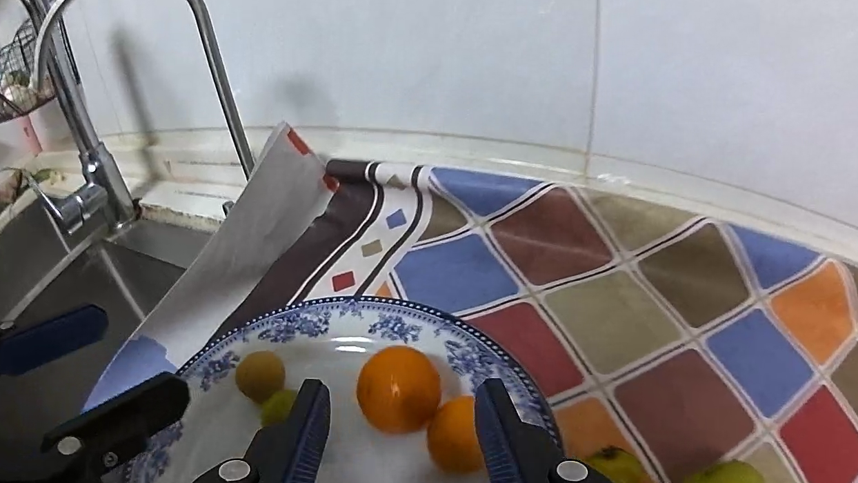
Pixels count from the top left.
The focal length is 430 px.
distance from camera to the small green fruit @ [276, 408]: 18.8 centimetres.
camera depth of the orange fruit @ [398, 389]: 18.2 centimetres.
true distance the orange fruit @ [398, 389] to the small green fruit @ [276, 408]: 5.9 centimetres.
